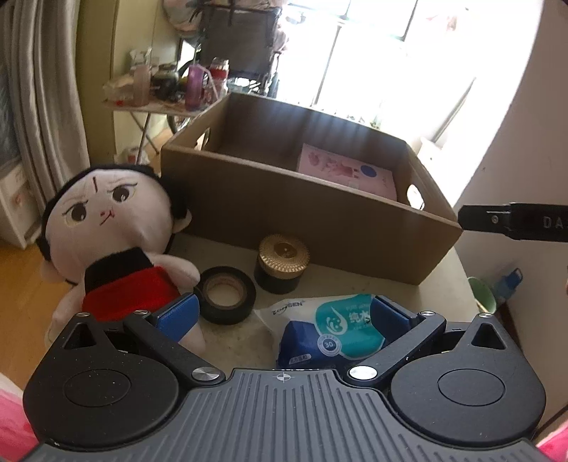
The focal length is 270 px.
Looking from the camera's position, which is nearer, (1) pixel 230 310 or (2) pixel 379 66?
(1) pixel 230 310

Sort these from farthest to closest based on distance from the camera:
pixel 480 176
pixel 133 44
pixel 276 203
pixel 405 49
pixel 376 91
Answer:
pixel 376 91 → pixel 405 49 → pixel 133 44 → pixel 480 176 → pixel 276 203

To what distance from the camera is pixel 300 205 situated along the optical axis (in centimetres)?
29.6

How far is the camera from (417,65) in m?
1.552

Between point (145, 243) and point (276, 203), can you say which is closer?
point (145, 243)

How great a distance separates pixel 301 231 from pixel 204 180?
0.421ft

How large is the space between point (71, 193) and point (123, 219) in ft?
0.246

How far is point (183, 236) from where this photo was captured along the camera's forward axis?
1.044ft

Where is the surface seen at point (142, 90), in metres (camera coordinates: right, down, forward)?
(-0.529, -0.540, 0.787)

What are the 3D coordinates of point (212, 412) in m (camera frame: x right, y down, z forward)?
(-0.015, 0.038, 0.046)

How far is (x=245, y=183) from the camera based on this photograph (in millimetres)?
284

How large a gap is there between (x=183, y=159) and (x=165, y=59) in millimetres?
1527

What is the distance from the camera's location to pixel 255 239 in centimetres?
32.5

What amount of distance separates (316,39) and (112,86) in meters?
1.875

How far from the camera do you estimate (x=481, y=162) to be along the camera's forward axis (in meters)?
0.698

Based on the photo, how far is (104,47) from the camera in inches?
29.82

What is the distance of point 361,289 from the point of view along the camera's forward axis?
1.066 ft

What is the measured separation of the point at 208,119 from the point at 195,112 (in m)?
0.581

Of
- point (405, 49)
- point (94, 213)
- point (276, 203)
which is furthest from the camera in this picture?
point (405, 49)

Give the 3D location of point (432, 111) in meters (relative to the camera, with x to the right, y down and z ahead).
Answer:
(1.017, -0.857, 1.489)

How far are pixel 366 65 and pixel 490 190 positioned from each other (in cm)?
189.5

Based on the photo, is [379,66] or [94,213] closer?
[94,213]

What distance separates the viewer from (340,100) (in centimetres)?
229.4
